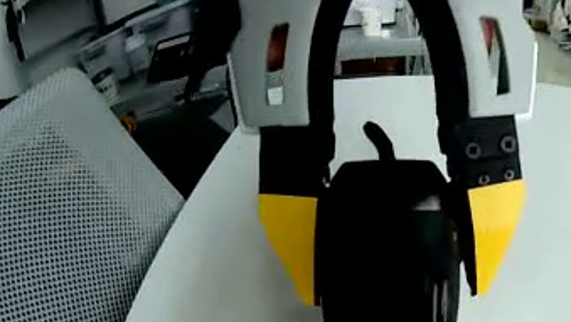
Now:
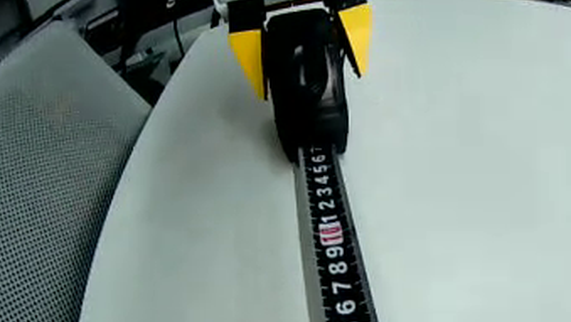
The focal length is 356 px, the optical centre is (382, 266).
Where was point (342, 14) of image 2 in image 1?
[474, 194]
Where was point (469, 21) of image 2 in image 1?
out of view
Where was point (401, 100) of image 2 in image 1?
[519, 293]
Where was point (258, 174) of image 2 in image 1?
out of view
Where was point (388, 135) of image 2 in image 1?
out of view
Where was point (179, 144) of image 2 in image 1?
[201, 294]
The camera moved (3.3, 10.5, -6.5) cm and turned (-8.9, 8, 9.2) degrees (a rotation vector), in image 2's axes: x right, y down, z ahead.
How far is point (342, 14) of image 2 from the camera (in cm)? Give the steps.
Match in image 1: (474, 194)
Lens distortion: too large to triangulate
Estimated depth ≈ 17.2 cm
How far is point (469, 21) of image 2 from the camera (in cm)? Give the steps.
Match in image 1: out of view, so can't triangulate
Estimated depth ≈ 38.5 cm
